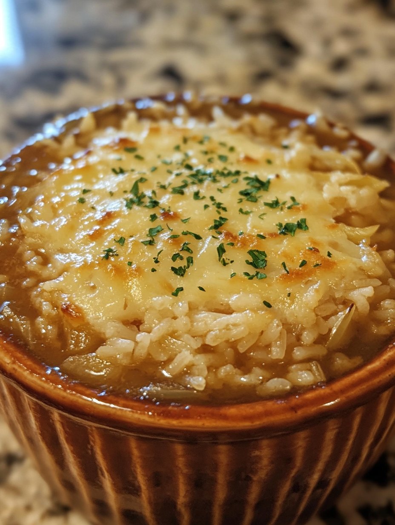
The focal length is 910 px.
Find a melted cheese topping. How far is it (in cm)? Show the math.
Location: (194, 222)
Endpoints: (21, 217), (370, 233)
Span in the image = sqrt((370 - 21)**2 + (233 - 217)**2) = 349 px
Actual span ~ 9.2 cm
Distance = focal length * actual span / span in the image = 910 * 9.2 / 349 = 24.0 cm
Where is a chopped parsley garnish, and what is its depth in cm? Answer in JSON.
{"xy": [291, 227], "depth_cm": 23.8}
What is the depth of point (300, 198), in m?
0.250
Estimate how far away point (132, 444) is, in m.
0.209
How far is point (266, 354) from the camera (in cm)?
21.8
